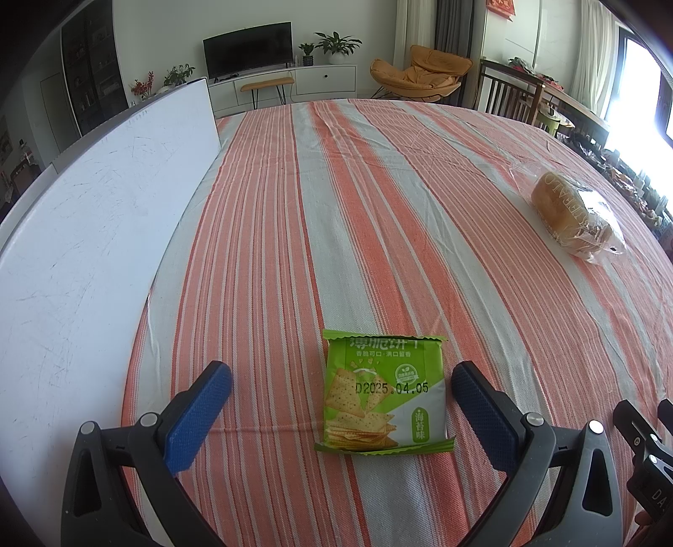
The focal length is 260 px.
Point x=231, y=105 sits 1.876 metres from the camera.
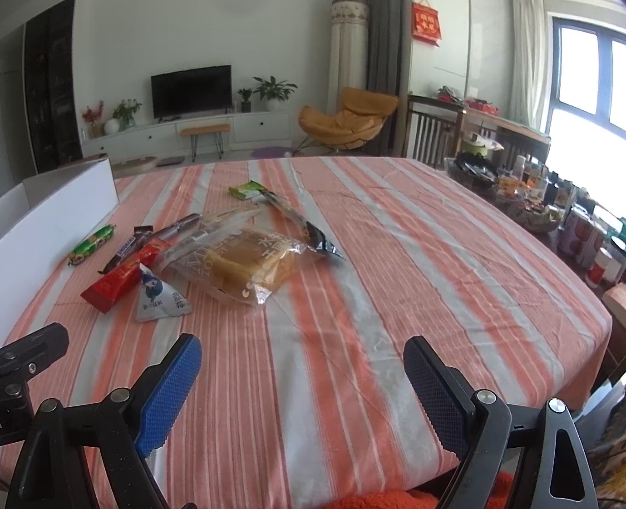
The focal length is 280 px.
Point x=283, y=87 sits 2.549 metres from the camera.
